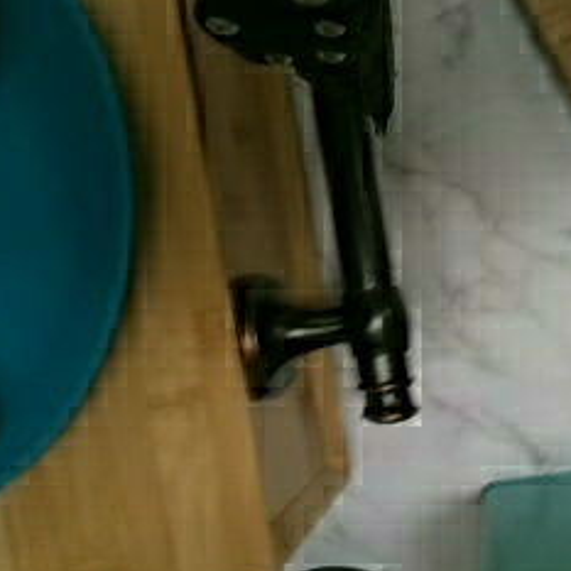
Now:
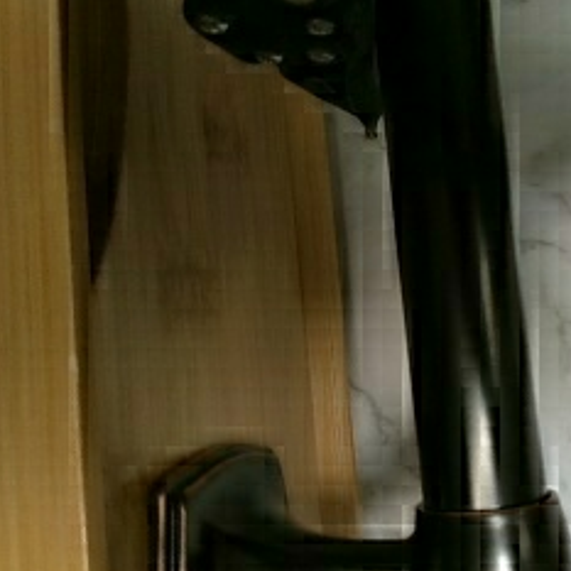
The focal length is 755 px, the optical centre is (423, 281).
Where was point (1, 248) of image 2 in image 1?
[186, 199]
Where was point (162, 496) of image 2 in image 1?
[238, 287]
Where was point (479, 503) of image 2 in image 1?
[366, 287]
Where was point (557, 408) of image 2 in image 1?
[428, 260]
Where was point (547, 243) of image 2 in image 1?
[419, 172]
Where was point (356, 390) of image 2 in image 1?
[320, 257]
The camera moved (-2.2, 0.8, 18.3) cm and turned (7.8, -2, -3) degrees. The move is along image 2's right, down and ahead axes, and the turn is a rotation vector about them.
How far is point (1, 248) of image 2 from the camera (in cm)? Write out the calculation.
In image 1: (186, 199)
Lens distortion: small
Corrected for the turn = (186, 199) rotated by (-7.8, 2, 3) degrees = (218, 291)
Disparity in x = 218 - 1 = 217 px
Pixels from centre = 218 - 423 = -205 px
Depth = (focal length · move right - pixels from centre · move ahead) / disparity = (755 · (-2.2) - (-205) · 18.3) / 217 = (-1661 - (-3751.5)) / 217 = 2090.5 / 217 = 9.6 cm
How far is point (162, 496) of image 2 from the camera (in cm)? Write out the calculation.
In image 1: (238, 287)
Lens distortion: small
Corrected for the turn = (238, 287) rotated by (-7.8, 2, 3) degrees = (261, 381)
Disparity in y = 381 - 496 = -115 px
Pixels from centre = 381 - 281 = 100 px
Depth = (focal length · move down - pixels from centre · move ahead) / disparity = (755 · 0.8 - 100 · 18.3) / (-115) = (604 - 1830) / (-115) = -1226 / (-115) = 10.7 cm
